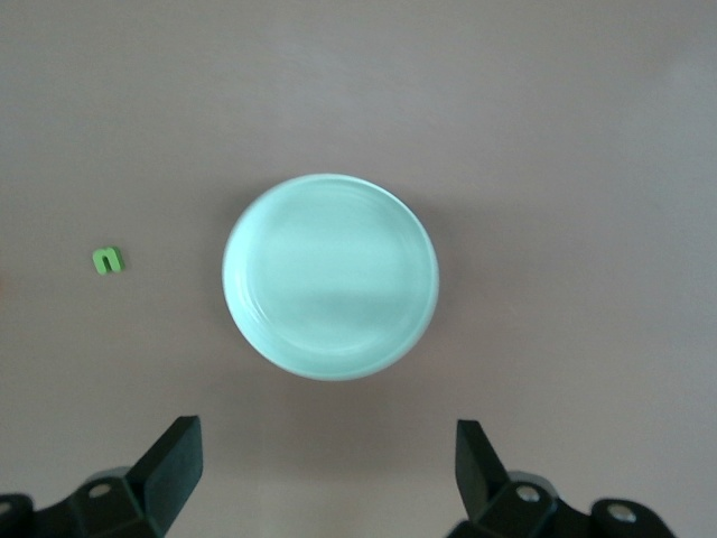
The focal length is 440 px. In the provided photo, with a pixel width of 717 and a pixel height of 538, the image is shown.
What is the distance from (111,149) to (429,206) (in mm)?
297

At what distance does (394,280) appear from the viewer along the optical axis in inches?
16.61

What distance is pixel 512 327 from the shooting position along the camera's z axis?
44.4 centimetres

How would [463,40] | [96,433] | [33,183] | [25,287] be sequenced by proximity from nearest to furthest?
[463,40] < [33,183] < [25,287] < [96,433]

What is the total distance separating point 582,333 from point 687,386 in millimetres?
138

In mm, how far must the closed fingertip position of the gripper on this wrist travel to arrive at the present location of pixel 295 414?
323

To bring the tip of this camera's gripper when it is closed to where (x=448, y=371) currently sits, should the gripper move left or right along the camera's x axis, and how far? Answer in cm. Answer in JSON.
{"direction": "right", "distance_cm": 10.3}

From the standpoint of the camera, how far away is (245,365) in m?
0.451

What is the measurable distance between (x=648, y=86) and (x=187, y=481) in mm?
460

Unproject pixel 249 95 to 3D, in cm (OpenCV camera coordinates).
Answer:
(-9.9, -15.5, 38.1)

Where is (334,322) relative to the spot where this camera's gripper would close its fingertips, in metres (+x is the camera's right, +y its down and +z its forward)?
(-0.016, -0.009, 0.269)

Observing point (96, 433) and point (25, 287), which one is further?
point (96, 433)

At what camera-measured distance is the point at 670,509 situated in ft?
1.649

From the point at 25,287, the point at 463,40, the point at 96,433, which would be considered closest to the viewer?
the point at 463,40

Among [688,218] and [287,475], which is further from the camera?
[287,475]

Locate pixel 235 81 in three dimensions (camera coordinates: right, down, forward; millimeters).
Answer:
(-110, -166, 378)

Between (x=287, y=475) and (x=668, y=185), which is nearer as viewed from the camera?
(x=668, y=185)

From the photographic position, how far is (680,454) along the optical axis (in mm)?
485

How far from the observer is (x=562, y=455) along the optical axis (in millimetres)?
484

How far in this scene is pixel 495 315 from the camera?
1.444 feet

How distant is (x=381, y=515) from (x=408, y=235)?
1.092 ft

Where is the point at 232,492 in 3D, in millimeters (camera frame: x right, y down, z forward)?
(-147, 254, 492)

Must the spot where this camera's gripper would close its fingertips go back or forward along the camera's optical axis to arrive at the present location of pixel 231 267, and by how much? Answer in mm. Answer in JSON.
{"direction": "forward", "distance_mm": 236}

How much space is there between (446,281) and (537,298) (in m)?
0.095

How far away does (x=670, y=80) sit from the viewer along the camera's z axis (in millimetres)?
382

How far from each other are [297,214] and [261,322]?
0.366 ft

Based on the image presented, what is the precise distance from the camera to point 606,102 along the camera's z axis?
38.7 centimetres
